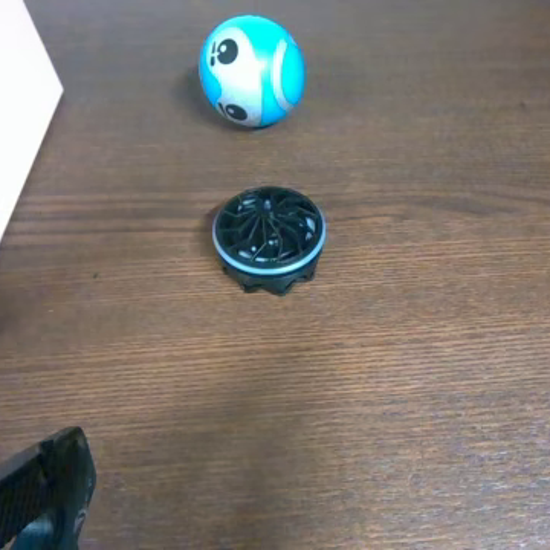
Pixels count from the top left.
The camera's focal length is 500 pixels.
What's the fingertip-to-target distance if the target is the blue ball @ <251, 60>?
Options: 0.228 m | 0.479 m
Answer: 0.228 m
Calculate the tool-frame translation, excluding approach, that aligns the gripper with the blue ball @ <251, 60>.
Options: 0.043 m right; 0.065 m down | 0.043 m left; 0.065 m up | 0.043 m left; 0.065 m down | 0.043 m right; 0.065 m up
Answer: 0.043 m left; 0.065 m up
